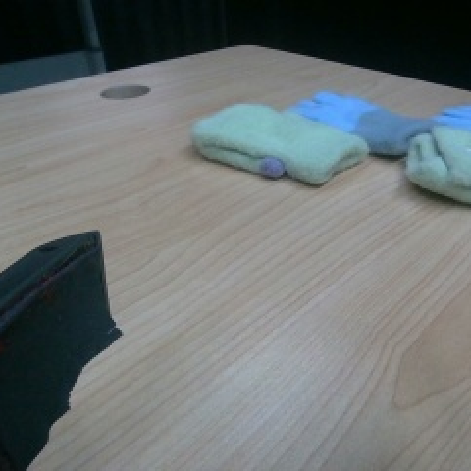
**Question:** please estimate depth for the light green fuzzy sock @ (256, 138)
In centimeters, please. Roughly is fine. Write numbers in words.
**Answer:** twenty-nine centimetres

